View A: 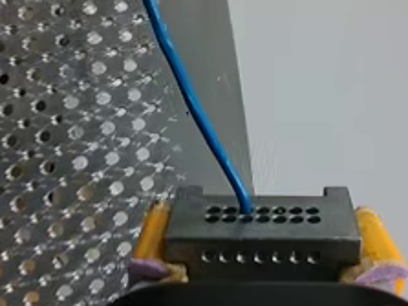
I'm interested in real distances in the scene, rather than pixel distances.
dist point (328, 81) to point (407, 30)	186 millimeters.
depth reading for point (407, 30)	972 millimeters.
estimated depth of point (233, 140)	381 millimeters.
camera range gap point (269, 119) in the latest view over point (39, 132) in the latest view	553 millimeters.
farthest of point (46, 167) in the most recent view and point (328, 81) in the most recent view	Point (328, 81) in the most recent view.
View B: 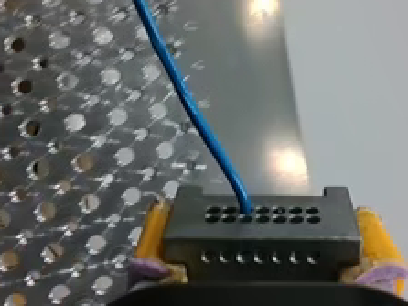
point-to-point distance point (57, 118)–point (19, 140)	20 millimeters.
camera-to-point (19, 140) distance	268 millimeters.
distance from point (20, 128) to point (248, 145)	109 millimeters.
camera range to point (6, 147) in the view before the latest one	364 millimeters.
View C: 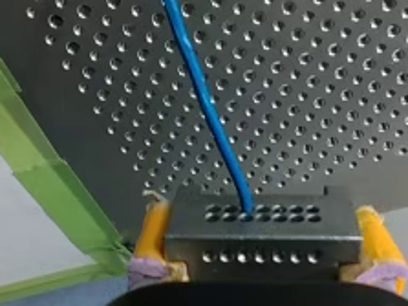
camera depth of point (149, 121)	407 millimeters.
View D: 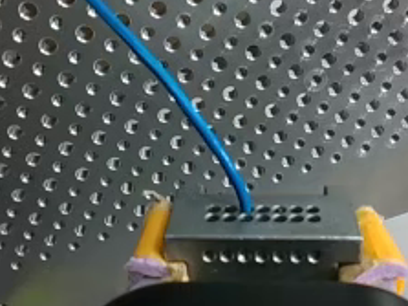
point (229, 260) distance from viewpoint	117 millimeters.
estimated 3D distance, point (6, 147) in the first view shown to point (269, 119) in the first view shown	605 millimeters.
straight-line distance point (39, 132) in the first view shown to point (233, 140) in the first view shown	126 millimeters.
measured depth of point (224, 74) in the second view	282 millimeters.
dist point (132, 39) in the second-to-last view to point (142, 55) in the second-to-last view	15 millimeters.
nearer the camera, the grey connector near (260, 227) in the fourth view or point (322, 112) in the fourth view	The grey connector near (260, 227) in the fourth view.
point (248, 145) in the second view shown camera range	284 millimeters.
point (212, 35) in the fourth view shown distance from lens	300 millimeters.
